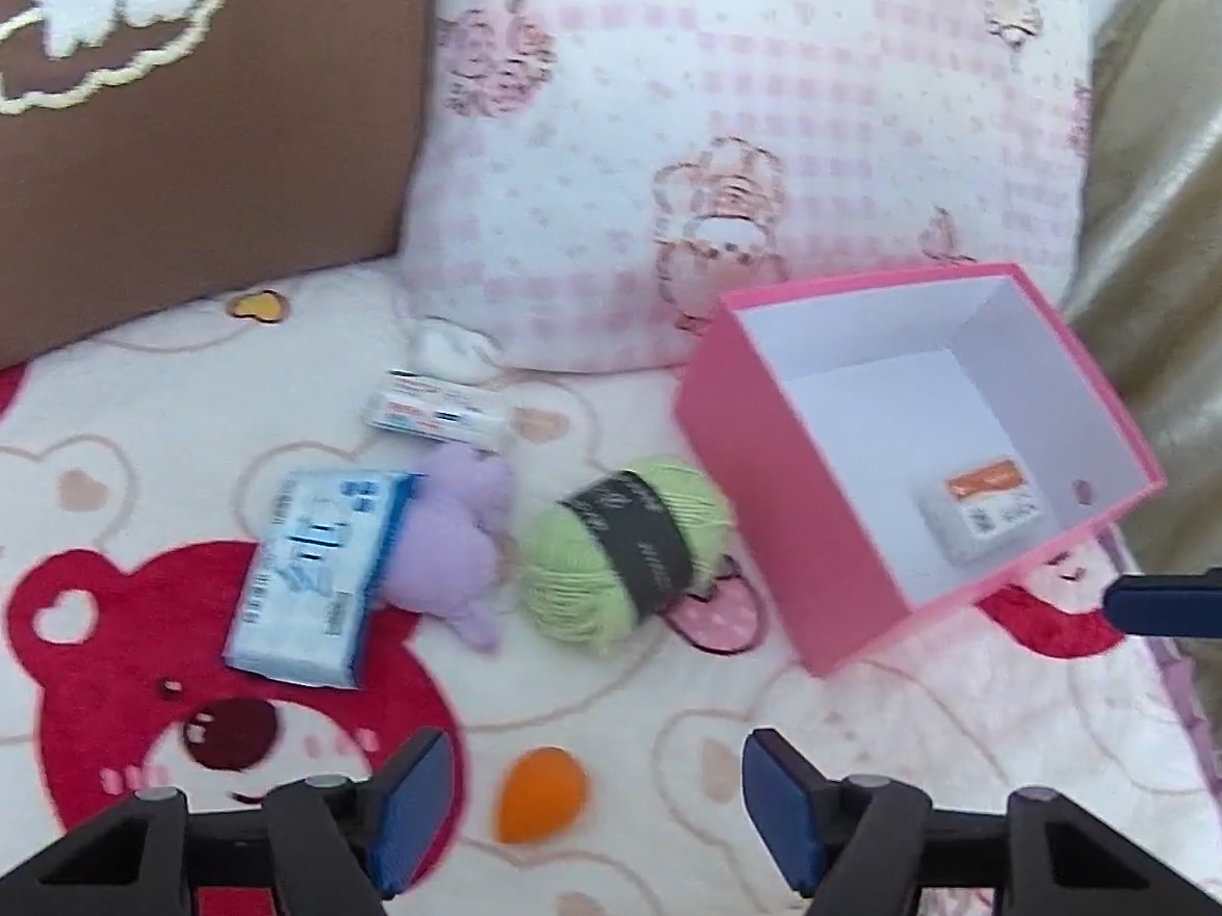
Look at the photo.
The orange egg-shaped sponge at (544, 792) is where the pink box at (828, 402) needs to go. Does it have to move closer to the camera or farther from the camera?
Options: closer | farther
closer
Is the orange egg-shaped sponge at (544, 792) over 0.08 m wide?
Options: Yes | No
No
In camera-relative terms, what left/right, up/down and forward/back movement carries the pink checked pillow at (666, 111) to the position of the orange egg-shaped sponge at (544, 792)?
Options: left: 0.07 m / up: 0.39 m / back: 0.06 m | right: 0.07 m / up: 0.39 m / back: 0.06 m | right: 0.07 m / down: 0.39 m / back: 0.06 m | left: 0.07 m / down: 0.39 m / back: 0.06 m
left: 0.07 m / down: 0.39 m / back: 0.06 m
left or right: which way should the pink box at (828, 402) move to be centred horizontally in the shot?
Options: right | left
left
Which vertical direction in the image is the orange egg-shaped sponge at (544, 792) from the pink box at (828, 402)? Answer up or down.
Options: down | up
down
